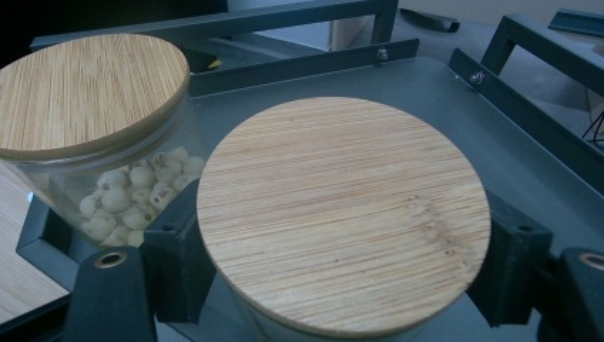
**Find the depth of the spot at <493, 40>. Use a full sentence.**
The distance between the lens and the spot at <493, 40> is 21.0 centimetres.

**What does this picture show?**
A gripper is positioned around a jar with a round wooden lid, with a similar jar of small pale balls to its left and a dark tray with raised handles beneath.

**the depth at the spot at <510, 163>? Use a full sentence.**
The spot at <510, 163> is at a depth of 18.0 centimetres.

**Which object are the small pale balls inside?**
The glass jar on the left

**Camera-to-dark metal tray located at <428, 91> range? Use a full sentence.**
The dark metal tray located at <428, 91> sits 22.3 centimetres from the camera.

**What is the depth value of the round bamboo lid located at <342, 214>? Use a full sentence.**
Relative to the camera, the round bamboo lid located at <342, 214> sits at a depth of 5.5 centimetres.

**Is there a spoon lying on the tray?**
No, there is no spoon visible on the tray.

